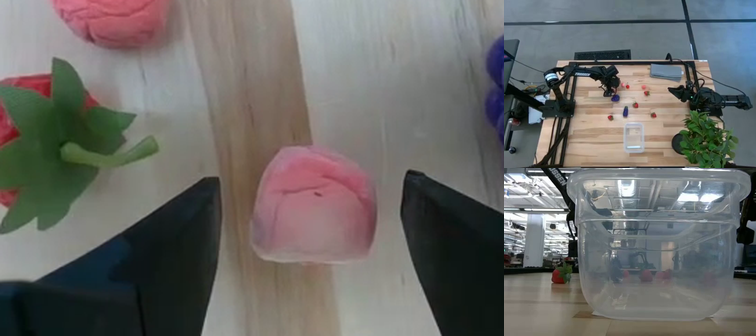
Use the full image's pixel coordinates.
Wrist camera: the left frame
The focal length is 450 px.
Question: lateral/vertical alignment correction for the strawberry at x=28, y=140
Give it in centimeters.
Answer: Left 5.9 cm, then up 1.9 cm

